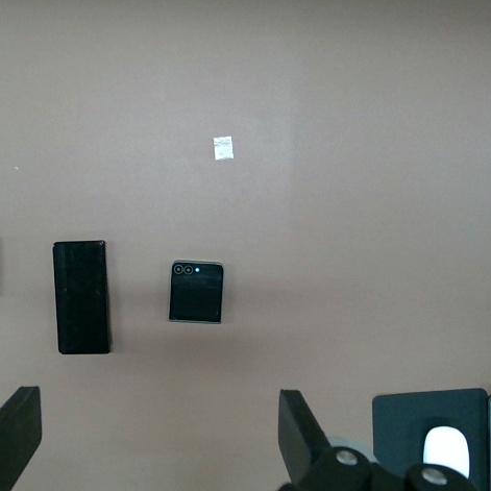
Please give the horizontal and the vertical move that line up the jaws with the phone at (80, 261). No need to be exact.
left 13 centimetres and up 1 centimetre
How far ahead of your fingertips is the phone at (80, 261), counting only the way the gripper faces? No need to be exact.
38 centimetres
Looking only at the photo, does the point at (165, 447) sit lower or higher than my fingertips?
lower
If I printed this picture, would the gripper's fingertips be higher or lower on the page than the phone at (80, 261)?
lower
